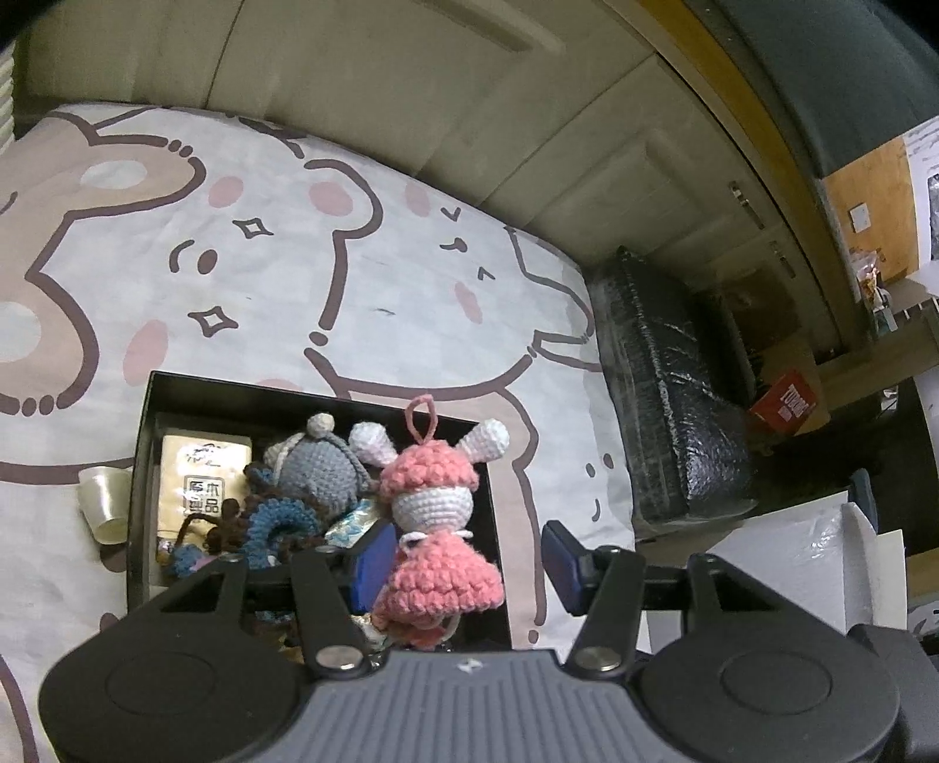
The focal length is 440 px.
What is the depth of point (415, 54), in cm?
28.8
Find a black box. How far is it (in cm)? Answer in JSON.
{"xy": [265, 414], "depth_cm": 22.4}
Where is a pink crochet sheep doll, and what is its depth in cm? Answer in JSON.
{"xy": [438, 581], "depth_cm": 20.3}
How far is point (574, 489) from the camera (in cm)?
41.4
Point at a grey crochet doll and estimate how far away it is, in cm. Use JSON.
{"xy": [314, 465], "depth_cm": 21.9}
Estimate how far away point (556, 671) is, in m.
0.059
